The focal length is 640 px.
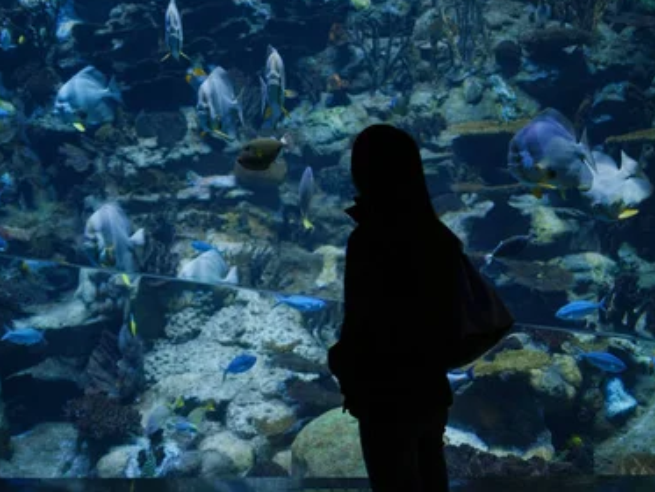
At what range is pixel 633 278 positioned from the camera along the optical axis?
24.0 feet

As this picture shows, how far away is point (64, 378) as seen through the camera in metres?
6.90

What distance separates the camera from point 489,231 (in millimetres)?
8174

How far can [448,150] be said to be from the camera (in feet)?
29.2

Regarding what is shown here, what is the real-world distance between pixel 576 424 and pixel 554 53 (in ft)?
19.8

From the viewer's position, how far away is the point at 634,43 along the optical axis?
395 inches

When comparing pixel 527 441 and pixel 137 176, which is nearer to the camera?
pixel 527 441

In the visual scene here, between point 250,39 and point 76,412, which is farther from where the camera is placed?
point 250,39

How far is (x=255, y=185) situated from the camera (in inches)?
344

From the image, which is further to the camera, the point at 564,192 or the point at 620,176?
the point at 564,192

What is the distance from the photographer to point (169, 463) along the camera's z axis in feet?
18.6

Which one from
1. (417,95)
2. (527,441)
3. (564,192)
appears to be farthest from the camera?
(417,95)

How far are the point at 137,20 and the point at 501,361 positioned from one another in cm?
793

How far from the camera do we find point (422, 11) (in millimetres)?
11344

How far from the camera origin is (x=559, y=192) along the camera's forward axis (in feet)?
27.2

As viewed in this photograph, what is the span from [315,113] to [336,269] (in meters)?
2.84

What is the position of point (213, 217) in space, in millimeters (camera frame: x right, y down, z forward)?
(-1530, -388, 8448)

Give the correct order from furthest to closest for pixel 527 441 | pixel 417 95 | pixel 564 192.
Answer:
pixel 417 95, pixel 564 192, pixel 527 441

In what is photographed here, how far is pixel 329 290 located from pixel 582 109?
15.8ft

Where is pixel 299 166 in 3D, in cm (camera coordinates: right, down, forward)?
(-42, -116, 928)

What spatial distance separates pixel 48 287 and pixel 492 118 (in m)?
6.58

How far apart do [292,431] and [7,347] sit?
3.53 metres

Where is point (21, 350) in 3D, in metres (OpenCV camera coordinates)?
(-3.49, 1.19, 7.08)
